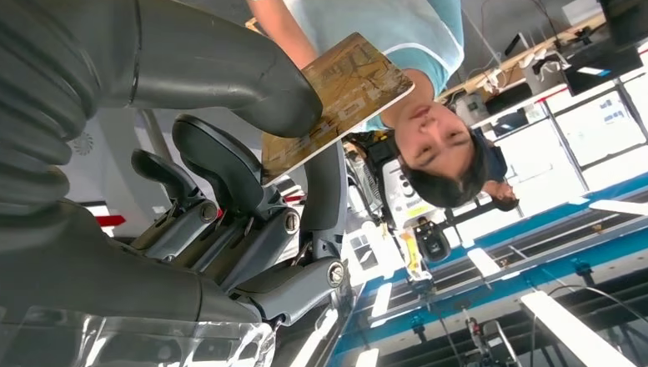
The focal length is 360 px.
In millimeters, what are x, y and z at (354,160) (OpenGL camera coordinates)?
(163, 125, -1995)

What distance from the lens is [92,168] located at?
132.6 cm

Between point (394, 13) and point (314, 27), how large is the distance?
0.578 feet

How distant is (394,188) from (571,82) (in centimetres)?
139.1

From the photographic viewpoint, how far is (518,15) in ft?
7.703

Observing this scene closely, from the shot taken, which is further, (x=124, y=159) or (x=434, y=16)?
(x=124, y=159)

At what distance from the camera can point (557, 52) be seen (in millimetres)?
2250

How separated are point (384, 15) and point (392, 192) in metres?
1.219

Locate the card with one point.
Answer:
(337,94)

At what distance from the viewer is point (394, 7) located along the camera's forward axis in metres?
0.769

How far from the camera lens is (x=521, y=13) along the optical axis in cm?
234.0

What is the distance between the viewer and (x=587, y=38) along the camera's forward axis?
223.8 centimetres

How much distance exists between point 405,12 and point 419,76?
0.133 m

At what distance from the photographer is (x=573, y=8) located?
219.8 centimetres

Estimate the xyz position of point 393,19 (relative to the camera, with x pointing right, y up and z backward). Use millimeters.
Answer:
(145, 345, -768)

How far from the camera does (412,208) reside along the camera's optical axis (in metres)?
1.880
